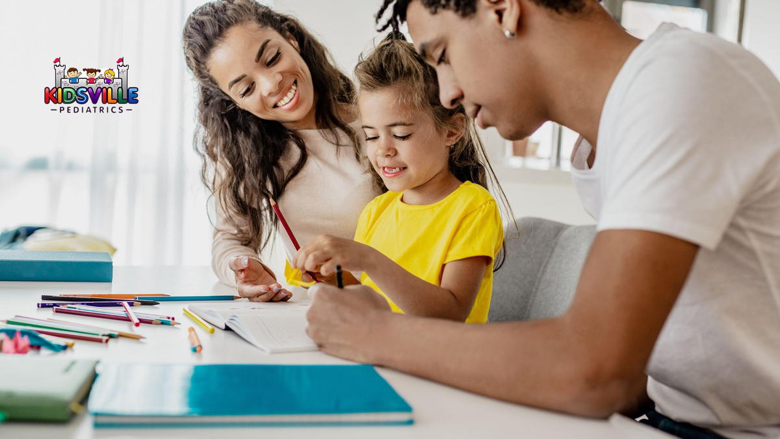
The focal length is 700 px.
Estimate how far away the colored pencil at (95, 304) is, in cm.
113.6
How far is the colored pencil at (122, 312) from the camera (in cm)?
107.6
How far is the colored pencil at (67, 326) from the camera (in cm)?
93.5
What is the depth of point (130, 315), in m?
1.023
